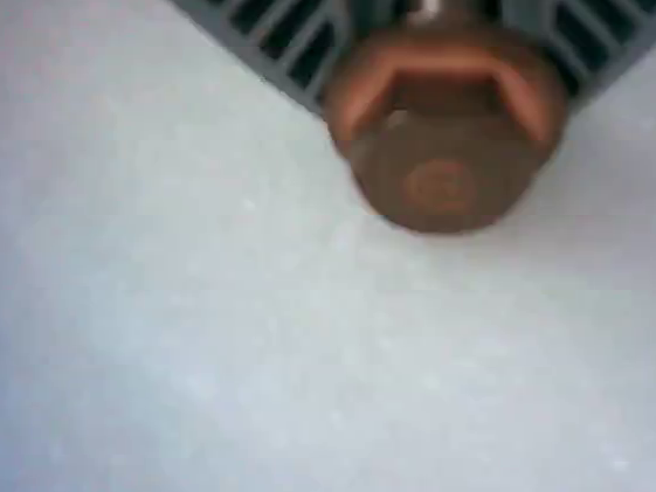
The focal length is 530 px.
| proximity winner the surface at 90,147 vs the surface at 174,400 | the surface at 90,147 |
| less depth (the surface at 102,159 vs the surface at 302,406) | the surface at 102,159 |
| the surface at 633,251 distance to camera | 151 millimetres |
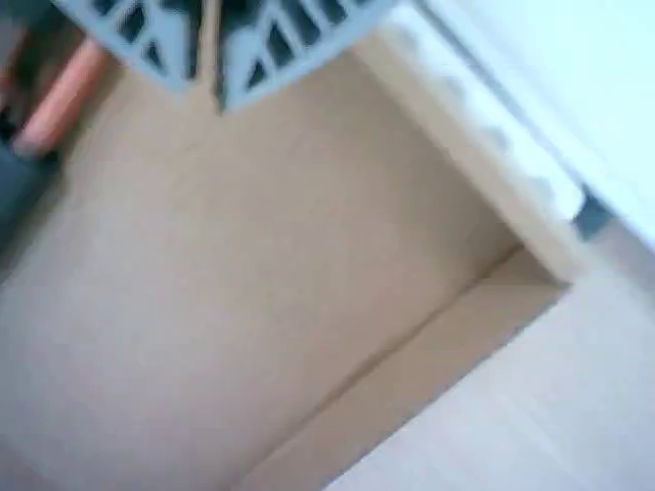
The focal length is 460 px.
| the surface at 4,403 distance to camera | 189 millimetres |
